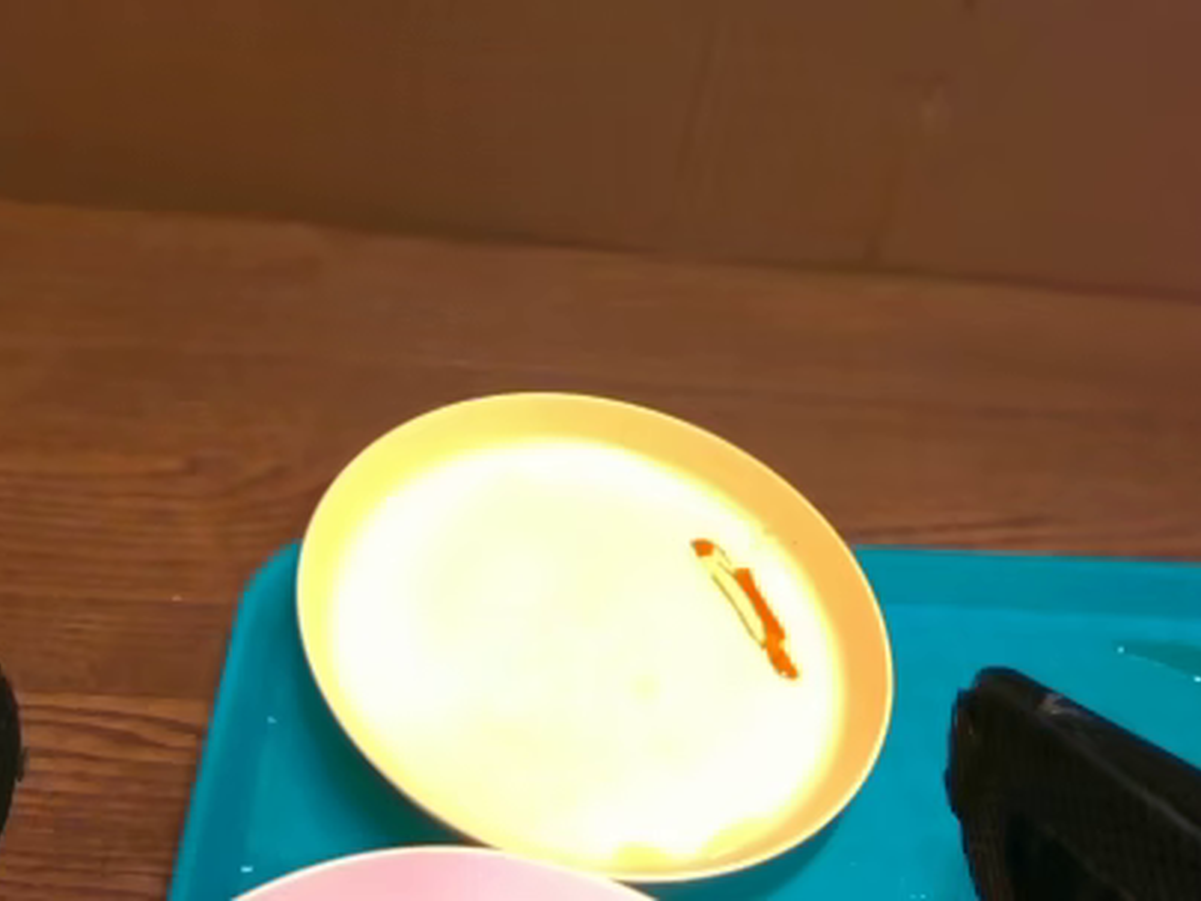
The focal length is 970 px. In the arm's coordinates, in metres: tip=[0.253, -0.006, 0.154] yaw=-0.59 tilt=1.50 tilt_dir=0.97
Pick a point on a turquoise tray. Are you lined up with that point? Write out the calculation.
Turquoise tray: at (1199, 649)
Spot straight below the gripper: below the picture
Error right in the picture ≈ 0.285 m
Error up in the picture ≈ 0.187 m
Picture right, in the arm's axes = (cos(yaw), sin(yaw)) = (cos(-0.59), sin(-0.59)) = (0.831, -0.556)
Picture up, in the arm's axes = (-sin(yaw), cos(yaw)) = (0.556, 0.831)
Move = error right × picture right + error up × picture up = 0.285 × (0.831, -0.556) + 0.187 × (0.556, 0.831) = (0.341, -0.003) m
New position = tip + move = (0.253, -0.006) + (0.341, -0.003) = (0.594, -0.009) m
Distance to move = √(0.341² + (-0.003)²) = 0.341 m
Lined up (within 0.02 m)? 0.341 ≥ 0.02, so no
